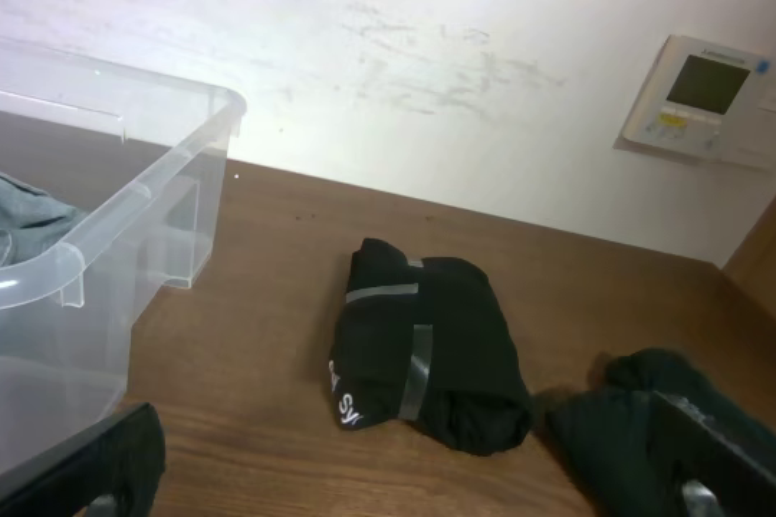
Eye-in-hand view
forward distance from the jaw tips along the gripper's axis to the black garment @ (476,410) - 150 mm.
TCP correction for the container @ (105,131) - Left: 233 mm; up: 7 mm.
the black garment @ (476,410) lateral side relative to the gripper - Right.
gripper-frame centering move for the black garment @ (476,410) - Right: 56 mm; down: 133 mm.
